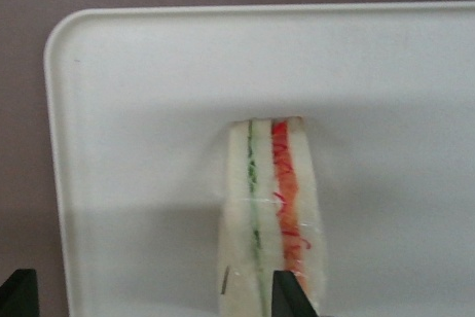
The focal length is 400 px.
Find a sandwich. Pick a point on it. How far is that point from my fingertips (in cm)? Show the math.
Where the fingertips would meet: at (158, 275), depth ≈ 16.3 cm
Sandwich: at (272, 235), depth ≈ 21.3 cm
Forward = object depth - fingertip depth = 21.3 - 16.3 = 5.0 cm
Right of the fingertips ≈ 5.8 cm
Down from the fingertips ≈ -0.6 cm
Distance = √(forward² + right² + down²) = √(5.0² + 5.8² + (-0.6)²) = 7.7 cm
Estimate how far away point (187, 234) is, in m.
0.29
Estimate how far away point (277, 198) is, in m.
0.22
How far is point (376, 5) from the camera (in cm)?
24.5
